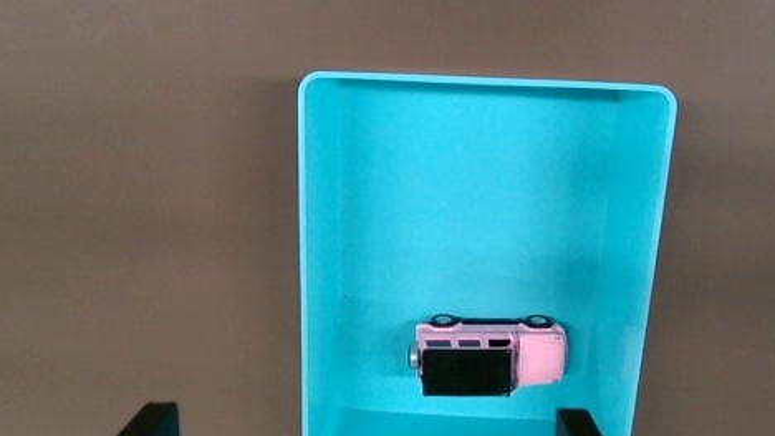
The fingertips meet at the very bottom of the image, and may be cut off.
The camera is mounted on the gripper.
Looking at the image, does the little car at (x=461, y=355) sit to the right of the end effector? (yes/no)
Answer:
Yes.
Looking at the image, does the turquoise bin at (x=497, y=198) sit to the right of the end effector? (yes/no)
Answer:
Yes.
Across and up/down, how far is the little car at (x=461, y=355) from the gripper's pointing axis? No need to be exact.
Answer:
Move the gripper 5 cm to the right and 10 cm down.
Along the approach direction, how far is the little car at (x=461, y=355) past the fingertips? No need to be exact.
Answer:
Still 31 cm.
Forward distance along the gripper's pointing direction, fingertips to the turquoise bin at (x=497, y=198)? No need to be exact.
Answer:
Still 36 cm.
